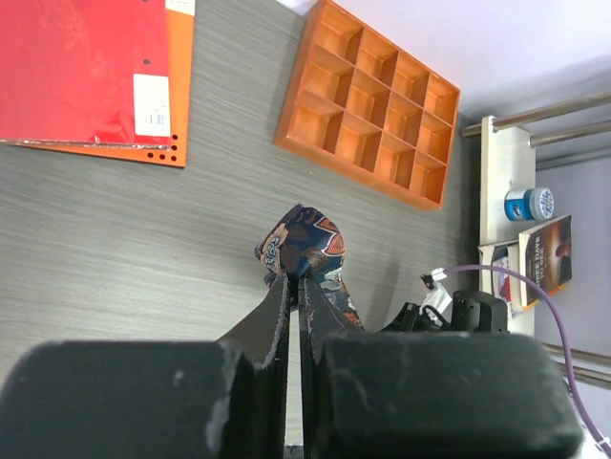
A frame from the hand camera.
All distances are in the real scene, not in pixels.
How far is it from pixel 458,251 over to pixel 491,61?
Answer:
approx 14.9 inches
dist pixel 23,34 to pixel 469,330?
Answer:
Somewhere around 26.4 inches.
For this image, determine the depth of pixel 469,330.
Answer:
20.3 inches from the camera.
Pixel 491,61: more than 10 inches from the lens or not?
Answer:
yes
